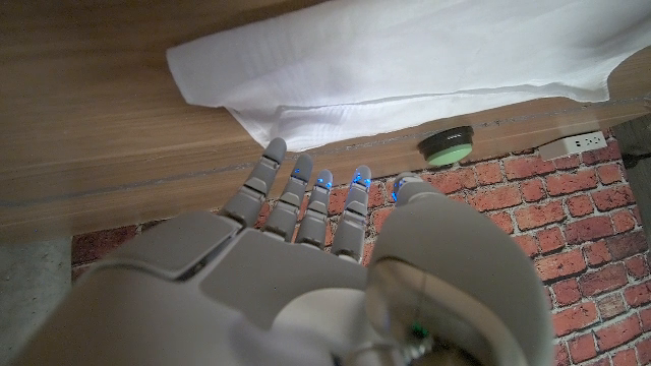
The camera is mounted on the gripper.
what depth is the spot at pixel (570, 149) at 63.0 centimetres
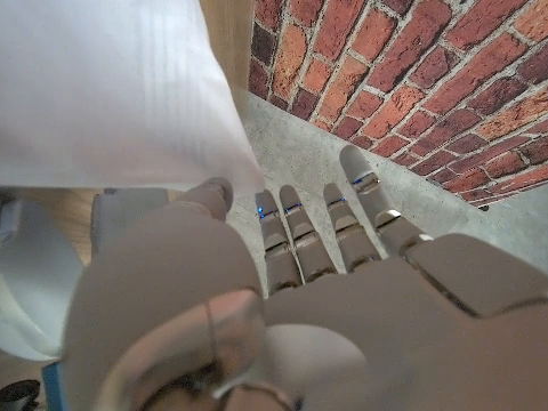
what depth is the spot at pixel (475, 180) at 73.8 centimetres
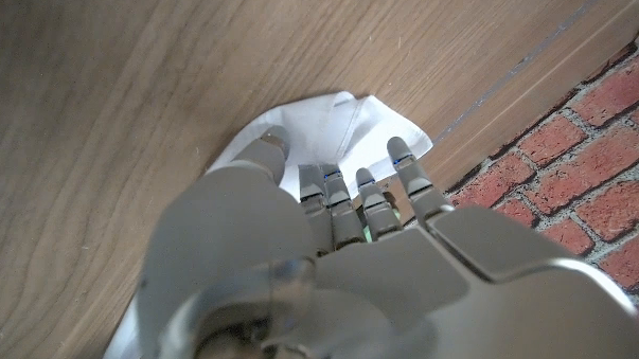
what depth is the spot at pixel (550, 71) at 24.7 centimetres
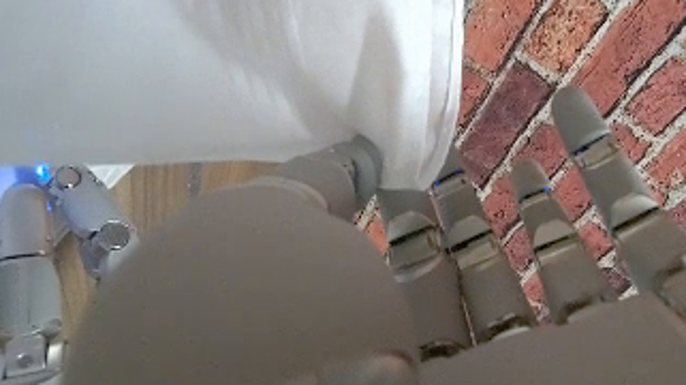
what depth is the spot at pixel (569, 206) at 61.0 centimetres
